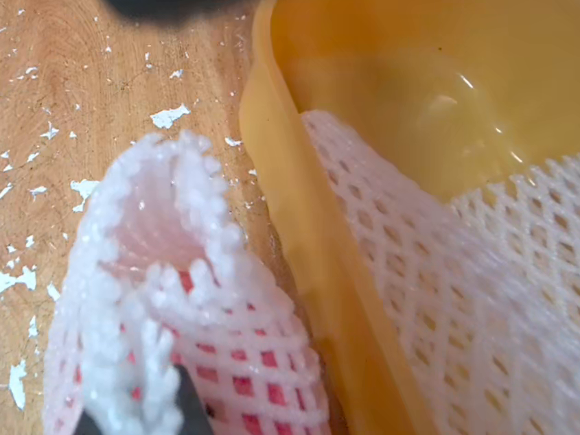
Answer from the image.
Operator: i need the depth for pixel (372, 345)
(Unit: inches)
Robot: Maybe 6.0 inches.
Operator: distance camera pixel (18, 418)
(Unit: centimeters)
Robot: The camera is 15.6 centimeters from pixel (18, 418).
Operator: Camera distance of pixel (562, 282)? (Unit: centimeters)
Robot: 21.1 centimeters or so.
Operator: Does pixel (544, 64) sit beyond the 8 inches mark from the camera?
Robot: Yes.
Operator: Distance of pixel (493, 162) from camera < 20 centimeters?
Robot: No.
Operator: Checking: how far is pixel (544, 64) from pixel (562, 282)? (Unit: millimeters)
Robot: Around 107 millimeters, point to point.
